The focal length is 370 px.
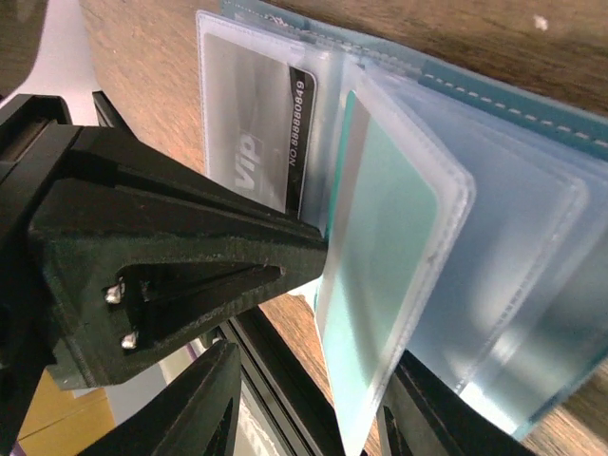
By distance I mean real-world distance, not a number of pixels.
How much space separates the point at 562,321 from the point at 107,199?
10.1 cm

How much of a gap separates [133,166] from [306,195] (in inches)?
2.08

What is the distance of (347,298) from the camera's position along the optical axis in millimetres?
103

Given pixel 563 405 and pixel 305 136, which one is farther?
pixel 305 136

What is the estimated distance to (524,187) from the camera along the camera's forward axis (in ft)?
0.199

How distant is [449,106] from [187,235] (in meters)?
0.067

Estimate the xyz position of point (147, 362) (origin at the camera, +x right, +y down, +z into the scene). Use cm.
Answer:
(-4.9, 4.2, 11.6)

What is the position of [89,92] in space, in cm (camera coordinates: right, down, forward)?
(-30.1, -19.2, 52.0)

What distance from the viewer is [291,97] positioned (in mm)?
109

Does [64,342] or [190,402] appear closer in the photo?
[190,402]

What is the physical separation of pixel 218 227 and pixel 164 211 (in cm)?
1.4

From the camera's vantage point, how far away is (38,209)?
0.079m

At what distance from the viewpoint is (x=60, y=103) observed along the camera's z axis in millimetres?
126

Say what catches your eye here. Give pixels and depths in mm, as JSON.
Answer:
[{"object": "teal card", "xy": [379, 237], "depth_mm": 80}]

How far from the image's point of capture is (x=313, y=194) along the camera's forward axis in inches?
4.78

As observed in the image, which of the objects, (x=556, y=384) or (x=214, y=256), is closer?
(x=556, y=384)

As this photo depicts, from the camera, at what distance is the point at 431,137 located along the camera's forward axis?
0.064 metres

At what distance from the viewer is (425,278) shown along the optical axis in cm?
6.3
